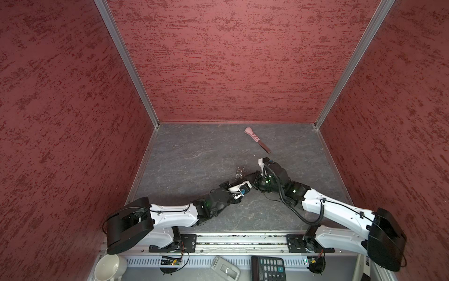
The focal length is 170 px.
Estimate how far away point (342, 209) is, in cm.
48.3
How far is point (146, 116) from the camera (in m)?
1.16
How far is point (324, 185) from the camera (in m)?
0.94
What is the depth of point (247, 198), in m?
0.89
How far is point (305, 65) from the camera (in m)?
0.94
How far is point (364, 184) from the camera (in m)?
0.84
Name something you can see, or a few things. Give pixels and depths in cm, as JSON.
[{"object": "grey plastic device", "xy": [219, 264], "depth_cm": 67.4}, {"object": "aluminium front rail", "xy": [208, 243], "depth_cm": 76.4}, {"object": "pink handled knife", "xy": [248, 130], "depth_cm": 115.1}]
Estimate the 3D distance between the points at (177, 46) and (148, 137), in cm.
65.1
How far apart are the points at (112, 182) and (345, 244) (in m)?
0.98
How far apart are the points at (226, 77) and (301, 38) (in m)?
0.42
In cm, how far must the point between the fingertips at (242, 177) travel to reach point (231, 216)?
21.4
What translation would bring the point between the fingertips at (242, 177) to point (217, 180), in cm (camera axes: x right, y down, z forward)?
-12.9, 5.7, 16.5
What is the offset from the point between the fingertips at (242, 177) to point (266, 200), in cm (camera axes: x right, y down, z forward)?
13.2, 14.2, 10.3
